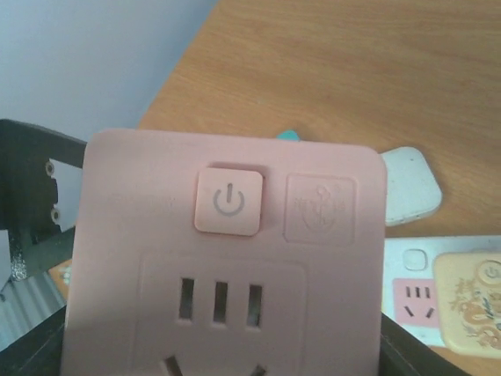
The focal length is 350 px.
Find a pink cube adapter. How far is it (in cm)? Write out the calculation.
Location: (228, 269)
Opposite edges: (72, 264), (382, 277)
Apparent size = √((382 − 72)² + (277 − 264)²) = 310 px
True size ≈ 5.7 cm
Depth = focal length × true size / apparent size = 350 × 5.7 / 310 = 6.4 cm
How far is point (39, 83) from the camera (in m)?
0.501
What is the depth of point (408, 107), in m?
0.339
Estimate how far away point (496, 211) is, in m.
0.272
